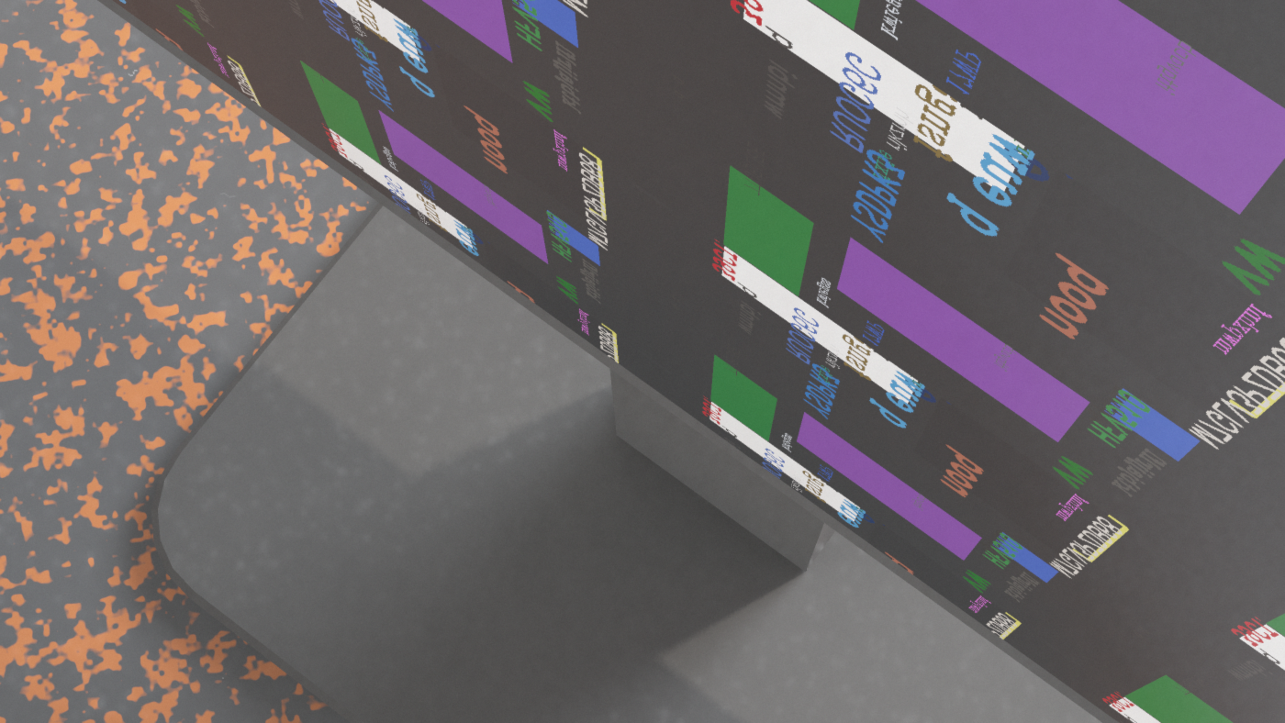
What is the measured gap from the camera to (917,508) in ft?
1.071

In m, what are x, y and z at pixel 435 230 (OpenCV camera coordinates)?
(-0.038, -0.024, 0.384)

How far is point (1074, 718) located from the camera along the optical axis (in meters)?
0.479

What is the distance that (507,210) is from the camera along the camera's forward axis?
33.6 cm

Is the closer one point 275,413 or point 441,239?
point 441,239

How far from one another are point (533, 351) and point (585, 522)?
1.71 inches

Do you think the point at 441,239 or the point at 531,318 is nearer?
the point at 441,239

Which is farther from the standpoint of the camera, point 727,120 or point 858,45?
point 727,120

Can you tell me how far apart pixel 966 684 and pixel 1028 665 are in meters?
0.112

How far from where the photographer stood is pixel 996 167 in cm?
19.8

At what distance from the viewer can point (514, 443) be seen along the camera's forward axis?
1.631 feet

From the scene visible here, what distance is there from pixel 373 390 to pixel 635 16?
286 millimetres

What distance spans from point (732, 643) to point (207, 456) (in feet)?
0.432

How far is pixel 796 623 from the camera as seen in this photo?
0.485 meters

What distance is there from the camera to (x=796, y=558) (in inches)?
18.96

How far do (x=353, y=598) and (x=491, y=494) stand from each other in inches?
1.57

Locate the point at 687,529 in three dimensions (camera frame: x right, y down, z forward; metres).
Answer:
(0.011, 0.039, 0.491)

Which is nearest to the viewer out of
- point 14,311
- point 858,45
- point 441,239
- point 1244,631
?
point 858,45

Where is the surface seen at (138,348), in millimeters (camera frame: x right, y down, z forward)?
(-124, -3, 515)

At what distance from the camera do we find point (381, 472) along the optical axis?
1.626ft

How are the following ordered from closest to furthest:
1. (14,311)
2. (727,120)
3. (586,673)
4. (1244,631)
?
(727,120) → (1244,631) → (586,673) → (14,311)

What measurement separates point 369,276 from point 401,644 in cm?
9.0

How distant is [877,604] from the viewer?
0.486 meters
